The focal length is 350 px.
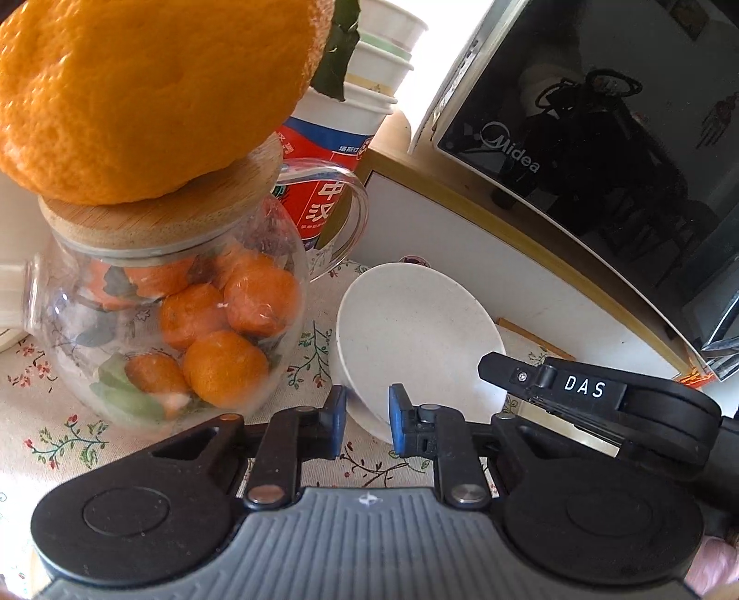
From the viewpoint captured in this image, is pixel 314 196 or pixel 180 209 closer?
pixel 180 209

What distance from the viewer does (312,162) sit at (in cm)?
12.6

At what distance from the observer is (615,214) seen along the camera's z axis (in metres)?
0.166

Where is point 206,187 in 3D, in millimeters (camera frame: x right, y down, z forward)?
(-40, -32, 76)

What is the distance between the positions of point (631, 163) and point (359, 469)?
23.6 cm

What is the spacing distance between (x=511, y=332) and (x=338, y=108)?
0.235 metres

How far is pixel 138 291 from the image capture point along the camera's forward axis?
94 millimetres

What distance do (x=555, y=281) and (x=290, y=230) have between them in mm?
235

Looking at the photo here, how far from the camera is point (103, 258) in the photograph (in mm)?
74

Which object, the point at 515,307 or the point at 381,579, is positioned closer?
the point at 381,579

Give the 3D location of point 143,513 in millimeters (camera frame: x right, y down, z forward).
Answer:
(-41, 37, 46)

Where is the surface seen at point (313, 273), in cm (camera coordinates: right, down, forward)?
(-3.6, -2.8, 23.2)

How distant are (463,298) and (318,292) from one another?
0.094m

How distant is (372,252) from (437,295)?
100mm

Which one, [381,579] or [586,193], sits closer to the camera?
[381,579]

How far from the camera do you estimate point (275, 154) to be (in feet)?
0.313

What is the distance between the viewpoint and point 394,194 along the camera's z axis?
0.247 metres

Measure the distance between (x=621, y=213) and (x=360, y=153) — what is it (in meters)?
0.166

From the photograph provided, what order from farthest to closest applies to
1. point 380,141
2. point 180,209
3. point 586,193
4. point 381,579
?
point 380,141
point 586,193
point 180,209
point 381,579

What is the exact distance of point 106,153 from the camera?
0.039 metres

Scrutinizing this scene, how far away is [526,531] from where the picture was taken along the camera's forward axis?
0.151ft

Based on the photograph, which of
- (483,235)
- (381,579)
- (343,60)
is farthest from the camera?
(483,235)

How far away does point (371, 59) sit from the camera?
5.14 inches
